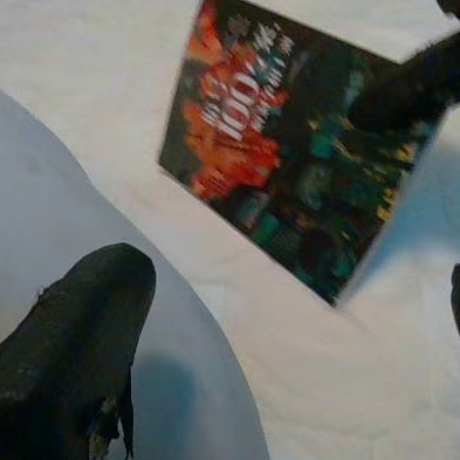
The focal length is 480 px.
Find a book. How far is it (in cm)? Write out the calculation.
Location: (263, 145)
Endpoints: (234, 225), (333, 38)
Apparent span = sqrt((333 - 234)^2 + (225 - 38)^2) = 212 px
Actual span: about 14.6 cm
Distance = focal length * actual span / apparent span = 480 * 14.6 / 212 = 33.1 cm
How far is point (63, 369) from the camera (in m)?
0.064
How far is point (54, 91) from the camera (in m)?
0.555
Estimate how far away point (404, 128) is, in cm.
26.5
